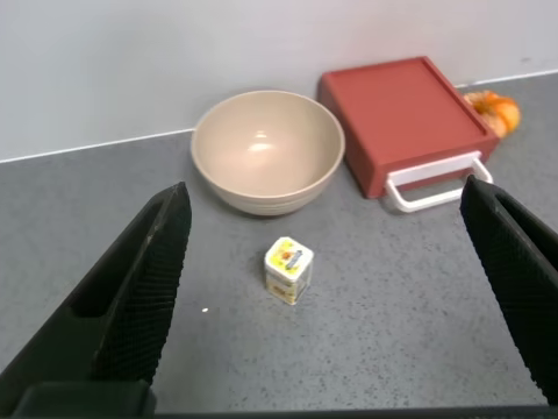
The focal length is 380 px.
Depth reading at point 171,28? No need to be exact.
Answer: 51 cm
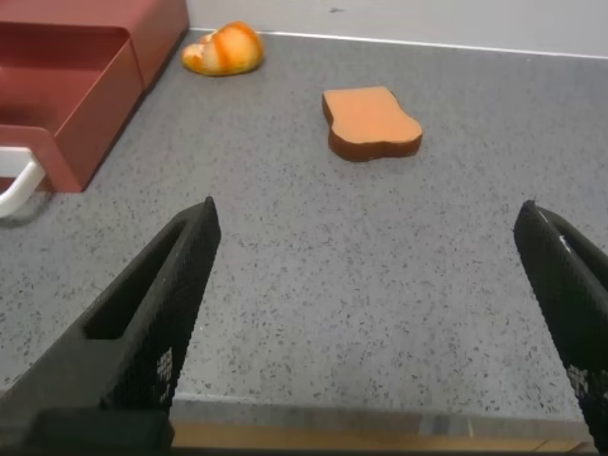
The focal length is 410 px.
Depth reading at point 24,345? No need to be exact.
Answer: 28 cm
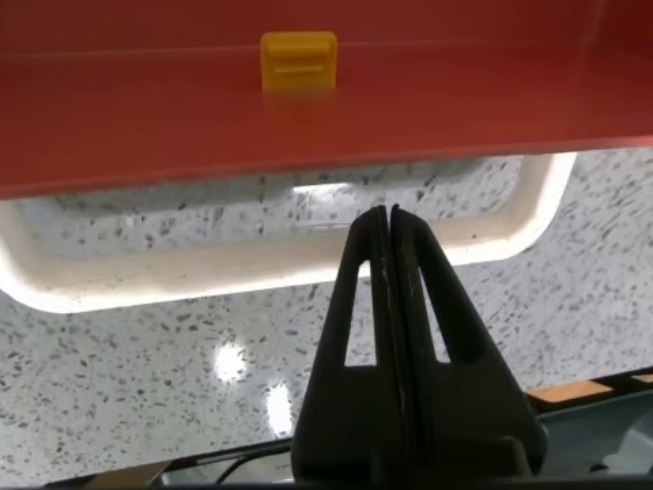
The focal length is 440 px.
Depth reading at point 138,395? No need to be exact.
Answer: 19 cm
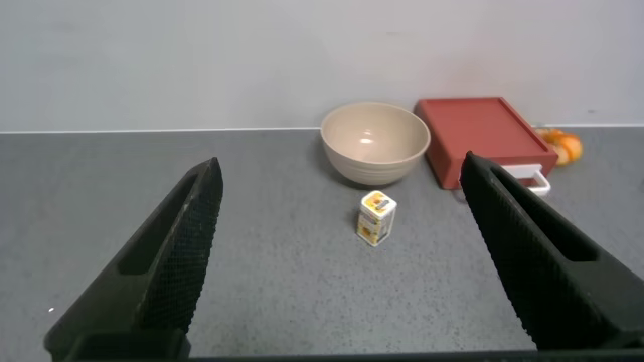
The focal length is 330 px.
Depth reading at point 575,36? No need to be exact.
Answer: 64 cm
